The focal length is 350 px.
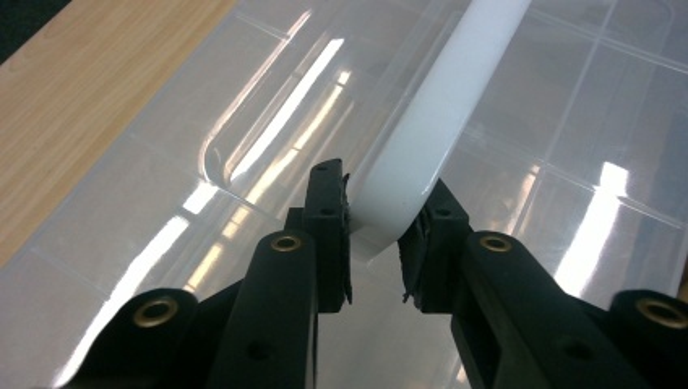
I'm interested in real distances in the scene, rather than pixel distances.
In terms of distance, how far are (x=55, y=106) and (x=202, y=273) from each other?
0.228 metres

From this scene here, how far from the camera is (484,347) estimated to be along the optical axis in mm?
72

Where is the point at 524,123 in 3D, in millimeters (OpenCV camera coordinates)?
(166, -65, 322)

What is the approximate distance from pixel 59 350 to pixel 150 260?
9.0 centimetres

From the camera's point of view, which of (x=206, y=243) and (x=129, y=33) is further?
(x=129, y=33)

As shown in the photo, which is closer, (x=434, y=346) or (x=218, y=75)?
(x=434, y=346)

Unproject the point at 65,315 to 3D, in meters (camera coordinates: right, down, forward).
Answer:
(-0.219, 0.095, 0.275)

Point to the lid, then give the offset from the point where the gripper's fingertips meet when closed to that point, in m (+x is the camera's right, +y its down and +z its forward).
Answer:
(268,138), offset (-0.074, -0.047, 0.215)

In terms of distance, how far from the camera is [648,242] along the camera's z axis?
11.29 inches

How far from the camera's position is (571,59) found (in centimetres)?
34.4

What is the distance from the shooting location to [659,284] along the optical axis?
0.906ft

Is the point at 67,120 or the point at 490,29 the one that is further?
the point at 67,120

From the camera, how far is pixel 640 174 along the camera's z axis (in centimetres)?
30.5

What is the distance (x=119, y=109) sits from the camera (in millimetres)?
335

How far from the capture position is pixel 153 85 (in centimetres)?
34.4

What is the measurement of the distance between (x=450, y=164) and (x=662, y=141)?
0.195m

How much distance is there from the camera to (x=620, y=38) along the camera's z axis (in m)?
0.351
